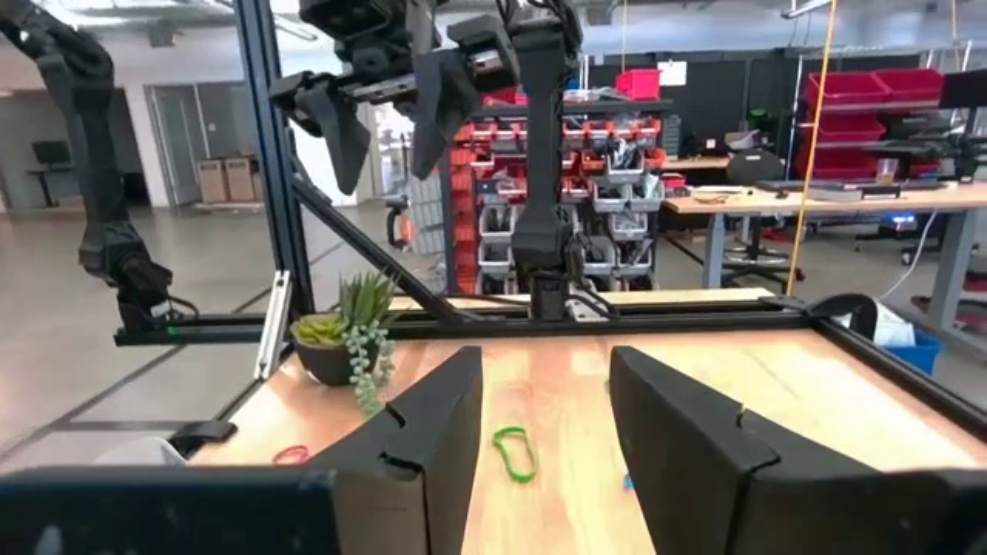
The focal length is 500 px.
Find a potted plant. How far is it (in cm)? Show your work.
Pixel: (341, 338)
Endpoints: (295, 345), (392, 343)
Apparent size = √((392 − 295)² + (345 − 343)²) = 97 px
Physical size ≈ 10.6 cm
Distance = focal length × physical size ÷ apparent size = 500 × 10.6 ÷ 97 = 54.6 cm
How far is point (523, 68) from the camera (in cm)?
62.0
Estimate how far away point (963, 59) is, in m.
3.77
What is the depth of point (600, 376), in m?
0.58
